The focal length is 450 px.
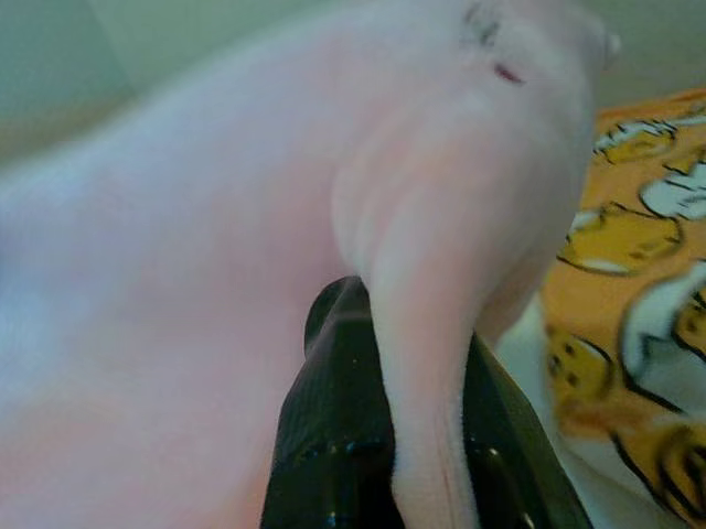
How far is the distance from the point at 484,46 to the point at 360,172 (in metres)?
0.045

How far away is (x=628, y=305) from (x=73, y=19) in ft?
3.419

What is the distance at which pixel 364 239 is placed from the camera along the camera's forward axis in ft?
0.247

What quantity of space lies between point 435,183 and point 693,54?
1.118 meters

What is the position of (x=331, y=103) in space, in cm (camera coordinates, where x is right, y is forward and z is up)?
(-0.5, 11.3, 4.1)

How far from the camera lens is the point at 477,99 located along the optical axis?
0.297ft

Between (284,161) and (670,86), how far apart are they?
3.613ft

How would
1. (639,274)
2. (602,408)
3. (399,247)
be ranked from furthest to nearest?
(639,274) > (602,408) > (399,247)

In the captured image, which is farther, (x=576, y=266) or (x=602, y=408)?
(x=576, y=266)

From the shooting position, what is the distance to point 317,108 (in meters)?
0.114

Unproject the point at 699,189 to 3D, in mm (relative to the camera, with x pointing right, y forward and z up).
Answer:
(456, 579, 98)

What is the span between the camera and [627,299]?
0.436 m

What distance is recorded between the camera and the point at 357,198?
8.8 centimetres

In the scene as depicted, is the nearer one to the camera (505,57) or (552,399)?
(505,57)

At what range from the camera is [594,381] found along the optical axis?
1.193ft

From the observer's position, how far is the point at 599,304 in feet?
1.460

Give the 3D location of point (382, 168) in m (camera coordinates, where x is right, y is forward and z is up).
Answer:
(0.006, 0.087, 0.019)

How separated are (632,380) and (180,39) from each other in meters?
0.918

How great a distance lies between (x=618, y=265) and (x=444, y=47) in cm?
47.4

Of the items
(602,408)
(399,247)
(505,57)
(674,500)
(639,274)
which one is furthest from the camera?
(639,274)

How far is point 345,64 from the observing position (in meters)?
0.115

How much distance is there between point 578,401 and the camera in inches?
13.90

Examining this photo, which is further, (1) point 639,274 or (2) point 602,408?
(1) point 639,274
